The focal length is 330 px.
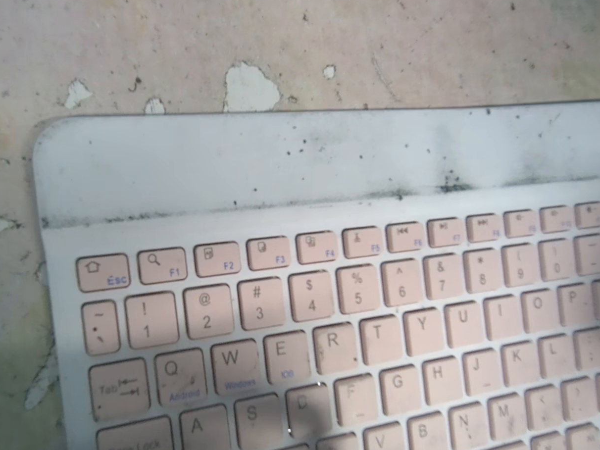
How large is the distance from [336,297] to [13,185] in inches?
4.04

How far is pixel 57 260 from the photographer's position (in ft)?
0.27

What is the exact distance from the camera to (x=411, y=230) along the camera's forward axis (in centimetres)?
12.9

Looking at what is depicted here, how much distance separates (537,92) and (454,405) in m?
0.12

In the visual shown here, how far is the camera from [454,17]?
146 mm

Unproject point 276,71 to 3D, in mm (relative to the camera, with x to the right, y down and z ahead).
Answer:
(-9, -46, 115)

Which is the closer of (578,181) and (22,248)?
(22,248)

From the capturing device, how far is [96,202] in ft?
0.29

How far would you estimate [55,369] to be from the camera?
0.254ft

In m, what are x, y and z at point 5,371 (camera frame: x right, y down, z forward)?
(-0.080, 0.037, 0.073)

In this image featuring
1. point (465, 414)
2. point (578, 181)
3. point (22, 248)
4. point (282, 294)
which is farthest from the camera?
point (578, 181)

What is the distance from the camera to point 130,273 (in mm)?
89

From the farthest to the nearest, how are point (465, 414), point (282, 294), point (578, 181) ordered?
1. point (578, 181)
2. point (465, 414)
3. point (282, 294)

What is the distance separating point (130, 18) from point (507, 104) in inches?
5.45

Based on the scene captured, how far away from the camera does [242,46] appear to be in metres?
0.11

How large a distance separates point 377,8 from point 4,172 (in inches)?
5.17

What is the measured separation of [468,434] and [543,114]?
11.8 centimetres

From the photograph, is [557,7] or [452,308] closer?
[452,308]

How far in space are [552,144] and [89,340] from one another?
18.2 centimetres

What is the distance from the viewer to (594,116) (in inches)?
6.66

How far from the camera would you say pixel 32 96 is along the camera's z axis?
0.08 metres

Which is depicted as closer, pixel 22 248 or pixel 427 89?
pixel 22 248

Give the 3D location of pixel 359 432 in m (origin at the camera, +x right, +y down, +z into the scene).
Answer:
(0.019, 0.065, 0.112)
